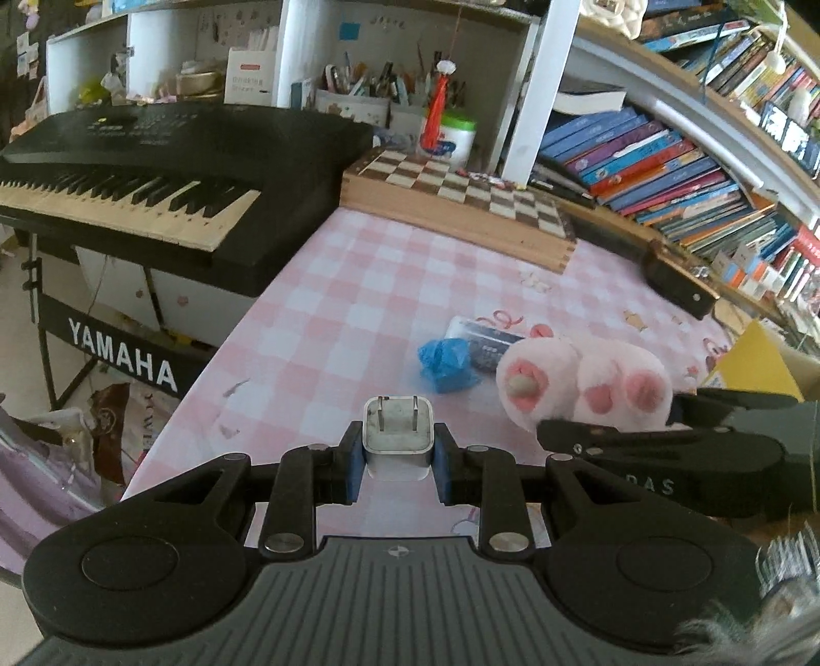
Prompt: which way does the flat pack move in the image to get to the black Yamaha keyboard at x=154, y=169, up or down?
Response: up

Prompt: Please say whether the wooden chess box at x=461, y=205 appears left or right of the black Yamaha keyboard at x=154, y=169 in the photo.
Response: right

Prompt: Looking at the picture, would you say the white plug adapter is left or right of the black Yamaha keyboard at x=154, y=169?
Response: right

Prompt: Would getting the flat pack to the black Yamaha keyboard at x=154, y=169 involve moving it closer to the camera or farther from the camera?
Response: farther

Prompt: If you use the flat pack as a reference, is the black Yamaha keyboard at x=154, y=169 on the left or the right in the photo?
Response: left

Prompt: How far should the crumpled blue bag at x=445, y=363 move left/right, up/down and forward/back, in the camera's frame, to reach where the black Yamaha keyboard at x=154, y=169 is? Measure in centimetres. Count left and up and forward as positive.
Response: [36.2, 24.9, 16.2]

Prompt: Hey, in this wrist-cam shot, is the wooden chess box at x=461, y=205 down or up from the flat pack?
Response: up

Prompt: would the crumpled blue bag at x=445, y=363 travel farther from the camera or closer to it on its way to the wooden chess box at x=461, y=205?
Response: farther

